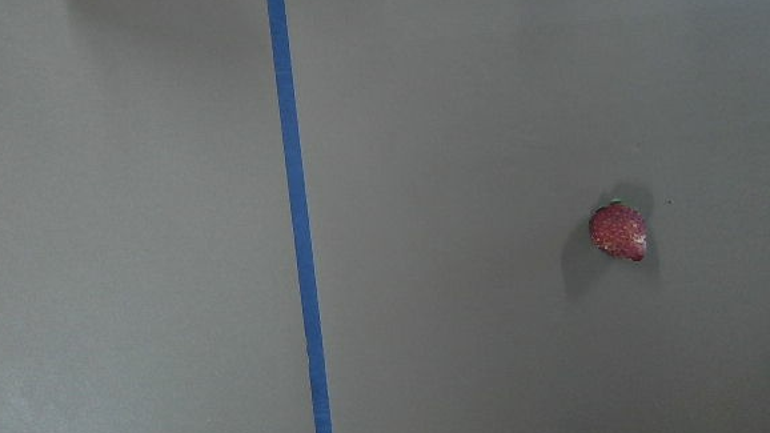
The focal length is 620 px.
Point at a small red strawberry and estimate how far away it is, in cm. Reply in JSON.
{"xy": [617, 228], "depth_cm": 34.6}
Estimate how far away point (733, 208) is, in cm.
37.7
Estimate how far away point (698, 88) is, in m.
0.371
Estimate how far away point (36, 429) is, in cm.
36.5
